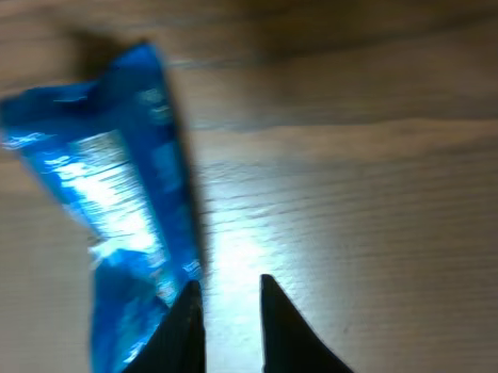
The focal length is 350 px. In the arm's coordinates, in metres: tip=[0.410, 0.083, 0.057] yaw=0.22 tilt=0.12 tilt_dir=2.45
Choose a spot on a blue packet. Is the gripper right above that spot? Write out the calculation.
Blue packet: at (90, 131)
Going straight down, the gripper lands at: (232, 207)
Gap right in the picture ≈ -0.046 m
Gap up in the picture ≈ 0.041 m
Picture right, in the arm's axes = (cos(yaw), sin(yaw)) = (cos(0.22), sin(0.22)) = (0.976, 0.218)
Picture up, in the arm's axes = (-sin(yaw), cos(yaw)) = (-0.218, 0.976)
Move = gap right · picture right + gap up · picture up = -0.046 · (0.976, 0.218) + 0.041 · (-0.218, 0.976) = (-0.054, 0.030) m
New position = tip + move = (0.410, 0.083) + (-0.054, 0.030) = (0.356, 0.113) m
Length of the move = √((-0.054)² + 0.030²) = 0.062 m
Lined up (within 0.02 m)? 0.062 ≥ 0.02, so no
